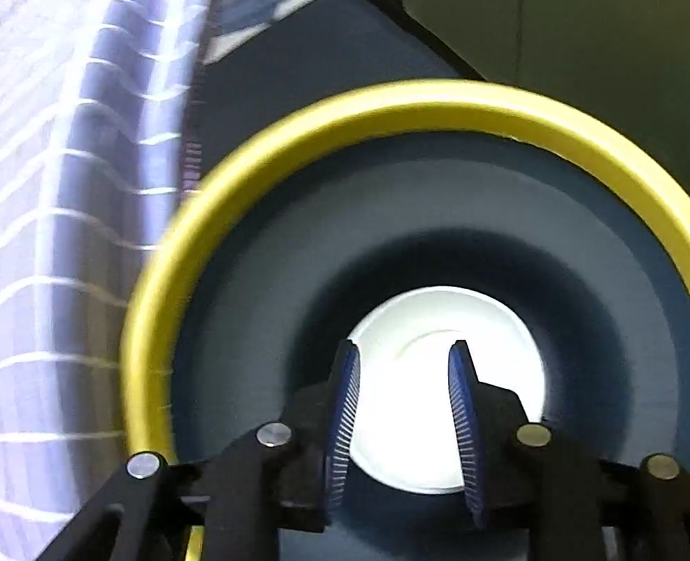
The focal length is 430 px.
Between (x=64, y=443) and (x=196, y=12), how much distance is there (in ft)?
0.707

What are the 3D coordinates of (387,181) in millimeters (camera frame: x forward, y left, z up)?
(167, -17, 39)

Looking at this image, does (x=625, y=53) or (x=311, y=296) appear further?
(x=625, y=53)

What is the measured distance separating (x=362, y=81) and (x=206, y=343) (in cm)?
95.1

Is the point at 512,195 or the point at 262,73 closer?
the point at 512,195

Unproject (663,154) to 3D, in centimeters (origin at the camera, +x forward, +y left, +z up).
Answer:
(42.7, -40.9, 15.9)

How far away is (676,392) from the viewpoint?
11.8cm

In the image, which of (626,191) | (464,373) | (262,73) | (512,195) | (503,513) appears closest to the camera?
(503,513)

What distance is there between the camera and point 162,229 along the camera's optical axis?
0.180 m

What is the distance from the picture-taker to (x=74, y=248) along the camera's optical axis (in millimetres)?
138

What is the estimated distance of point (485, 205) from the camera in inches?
6.24

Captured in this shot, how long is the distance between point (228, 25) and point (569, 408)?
145.2 cm

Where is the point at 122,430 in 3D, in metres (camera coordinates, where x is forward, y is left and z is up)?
(0.142, 0.086, -0.058)

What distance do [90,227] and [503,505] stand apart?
0.162 m

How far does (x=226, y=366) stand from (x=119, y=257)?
0.207 feet

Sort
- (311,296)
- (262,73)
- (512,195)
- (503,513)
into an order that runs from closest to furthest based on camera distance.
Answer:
(503,513) < (512,195) < (311,296) < (262,73)

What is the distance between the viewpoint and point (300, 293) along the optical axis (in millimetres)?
178

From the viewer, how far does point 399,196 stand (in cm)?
16.7

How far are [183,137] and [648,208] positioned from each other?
0.198 meters

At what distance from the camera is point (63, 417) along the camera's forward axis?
0.116 meters

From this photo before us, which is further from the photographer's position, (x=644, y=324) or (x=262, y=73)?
(x=262, y=73)

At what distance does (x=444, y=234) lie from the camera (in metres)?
0.167

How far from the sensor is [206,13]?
0.194 m
